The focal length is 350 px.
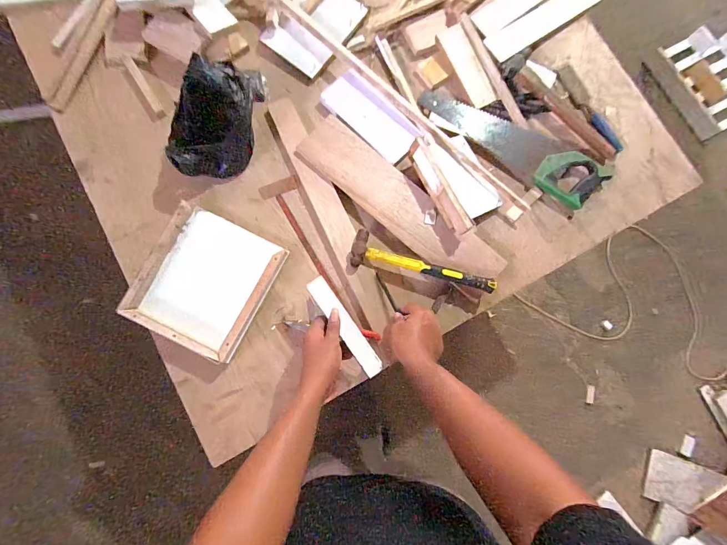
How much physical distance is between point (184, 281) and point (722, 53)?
236.7 centimetres

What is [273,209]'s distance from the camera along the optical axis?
2.316ft

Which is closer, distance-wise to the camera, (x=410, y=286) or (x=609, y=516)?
(x=609, y=516)

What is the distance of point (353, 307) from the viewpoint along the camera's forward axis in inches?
26.91

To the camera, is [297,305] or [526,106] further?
[526,106]

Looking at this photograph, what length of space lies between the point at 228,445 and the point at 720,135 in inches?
92.19

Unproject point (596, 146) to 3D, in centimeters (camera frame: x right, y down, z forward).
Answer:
(50.6, -27.4, 75.1)

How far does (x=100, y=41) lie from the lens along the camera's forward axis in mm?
696

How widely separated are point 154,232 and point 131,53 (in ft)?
1.260

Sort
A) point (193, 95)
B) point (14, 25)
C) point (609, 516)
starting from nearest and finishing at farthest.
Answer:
1. point (609, 516)
2. point (193, 95)
3. point (14, 25)

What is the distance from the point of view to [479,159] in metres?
0.739

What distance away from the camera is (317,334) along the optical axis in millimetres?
561

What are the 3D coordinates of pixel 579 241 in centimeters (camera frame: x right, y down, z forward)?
(45.3, -6.5, 72.7)

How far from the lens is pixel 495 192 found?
71.1 cm

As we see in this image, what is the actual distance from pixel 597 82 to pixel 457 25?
1.139 feet

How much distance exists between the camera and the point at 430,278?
0.695 meters

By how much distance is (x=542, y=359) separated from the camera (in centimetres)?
112.8

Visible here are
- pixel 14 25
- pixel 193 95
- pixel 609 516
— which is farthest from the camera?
pixel 14 25

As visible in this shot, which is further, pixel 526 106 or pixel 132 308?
pixel 526 106

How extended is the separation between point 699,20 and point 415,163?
1760 millimetres

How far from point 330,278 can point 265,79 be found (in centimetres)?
44.8

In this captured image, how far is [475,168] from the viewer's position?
70.6cm

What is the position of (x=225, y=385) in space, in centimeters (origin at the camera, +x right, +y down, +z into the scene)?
(-25.5, 21.0, 64.0)
